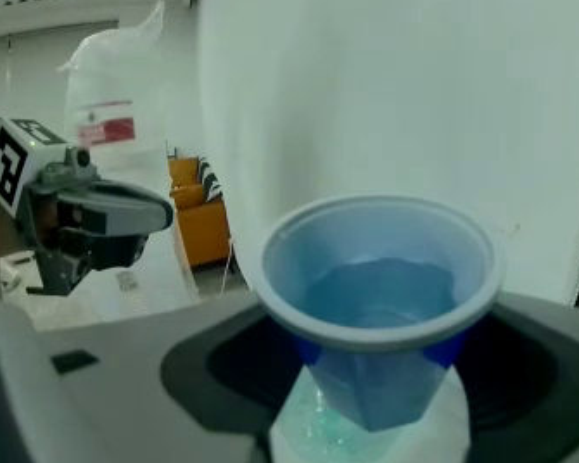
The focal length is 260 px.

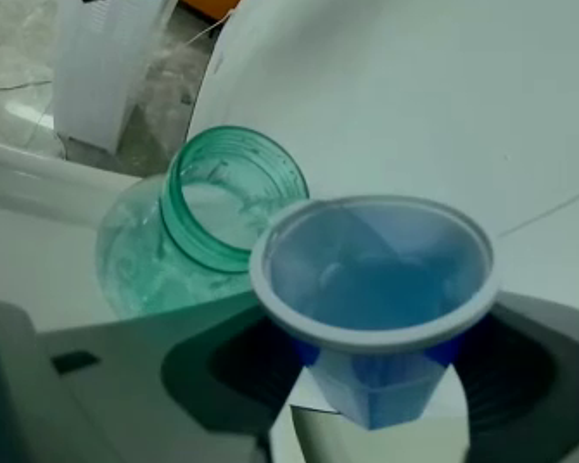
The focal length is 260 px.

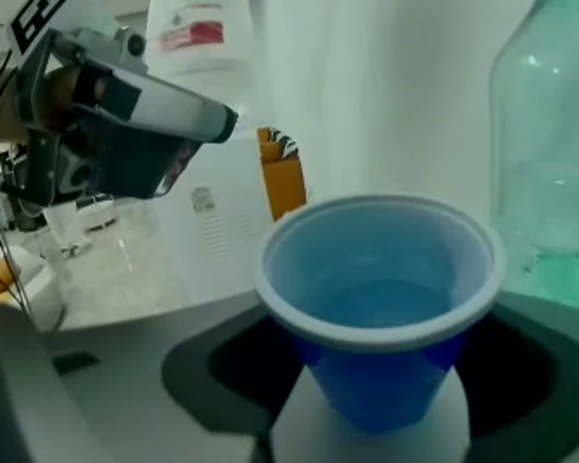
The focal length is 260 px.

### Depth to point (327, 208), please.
4.1 inches.

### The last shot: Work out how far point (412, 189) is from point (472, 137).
7.6 inches.

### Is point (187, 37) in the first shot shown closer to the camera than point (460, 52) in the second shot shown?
No.

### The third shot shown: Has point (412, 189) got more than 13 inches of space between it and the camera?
Yes.

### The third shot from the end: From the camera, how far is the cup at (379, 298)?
5.0 inches.

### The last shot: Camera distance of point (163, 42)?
21.1 inches.

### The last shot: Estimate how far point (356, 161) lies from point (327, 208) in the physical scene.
25.6 inches.

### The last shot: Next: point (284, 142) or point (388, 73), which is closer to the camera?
Point (388, 73).

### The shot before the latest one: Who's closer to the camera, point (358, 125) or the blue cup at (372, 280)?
The blue cup at (372, 280).

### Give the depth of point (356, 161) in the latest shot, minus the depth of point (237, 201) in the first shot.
-21.2 inches.

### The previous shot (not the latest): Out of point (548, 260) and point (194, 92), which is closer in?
Point (548, 260).

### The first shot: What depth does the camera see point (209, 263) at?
74.5 inches.

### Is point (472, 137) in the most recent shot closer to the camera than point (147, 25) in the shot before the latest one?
Yes.

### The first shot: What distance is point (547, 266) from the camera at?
4.7 inches.

